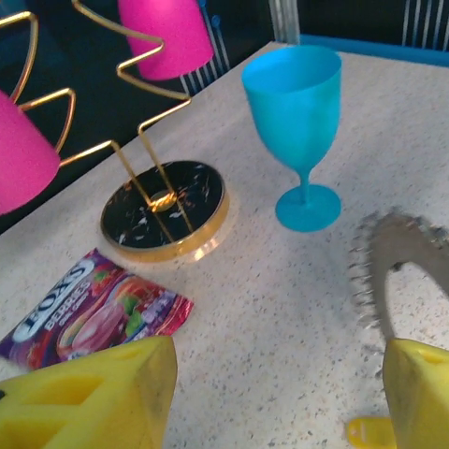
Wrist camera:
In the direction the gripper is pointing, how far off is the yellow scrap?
Around 0.096 meters.
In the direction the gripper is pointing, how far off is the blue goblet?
Around 0.233 meters.
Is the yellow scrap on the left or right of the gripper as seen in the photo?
Right.
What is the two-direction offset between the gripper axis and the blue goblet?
0.014 meters to the right; 0.005 meters up.
